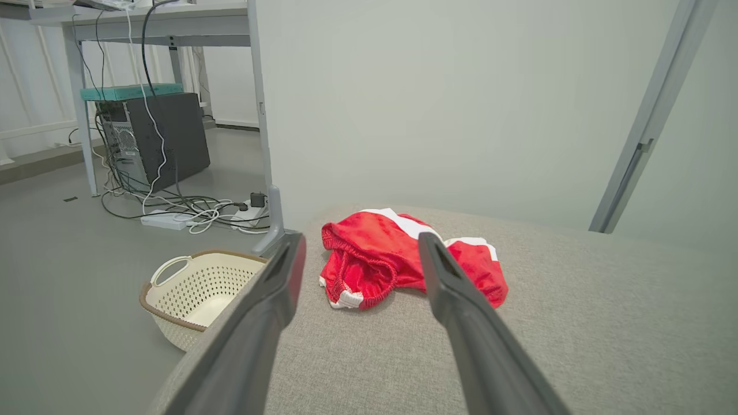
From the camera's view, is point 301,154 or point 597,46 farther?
point 301,154

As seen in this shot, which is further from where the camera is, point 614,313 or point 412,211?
point 412,211

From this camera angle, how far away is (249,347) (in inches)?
2.54

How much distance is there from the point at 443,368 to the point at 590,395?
11.8 centimetres

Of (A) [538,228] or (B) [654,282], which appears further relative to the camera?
(A) [538,228]

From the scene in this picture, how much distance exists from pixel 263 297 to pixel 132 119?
5.577 ft

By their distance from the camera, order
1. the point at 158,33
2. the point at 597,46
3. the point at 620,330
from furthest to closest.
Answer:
1. the point at 158,33
2. the point at 597,46
3. the point at 620,330

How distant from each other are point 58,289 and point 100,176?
0.959 metres

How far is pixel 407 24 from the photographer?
0.682 meters

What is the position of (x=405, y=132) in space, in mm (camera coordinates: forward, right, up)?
(789, 104, 194)

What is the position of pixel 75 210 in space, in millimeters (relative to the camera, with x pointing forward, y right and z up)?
(1317, -1412, -38)

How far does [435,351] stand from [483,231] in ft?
0.857

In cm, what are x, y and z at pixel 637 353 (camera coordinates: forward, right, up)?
(25.3, 25.3, -14.1)

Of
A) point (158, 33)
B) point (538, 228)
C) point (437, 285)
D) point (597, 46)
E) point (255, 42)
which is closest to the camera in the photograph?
point (437, 285)

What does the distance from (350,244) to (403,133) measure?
52.8cm

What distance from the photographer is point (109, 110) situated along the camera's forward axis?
4.309ft

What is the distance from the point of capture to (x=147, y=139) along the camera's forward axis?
4.621 ft

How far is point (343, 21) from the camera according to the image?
71.3 centimetres

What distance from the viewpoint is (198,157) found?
5.981 feet

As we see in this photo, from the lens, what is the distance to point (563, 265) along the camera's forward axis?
377 mm

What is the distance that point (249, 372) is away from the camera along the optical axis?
0.061 meters

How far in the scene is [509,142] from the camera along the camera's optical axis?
2.383ft

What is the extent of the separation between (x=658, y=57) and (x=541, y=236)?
0.526m
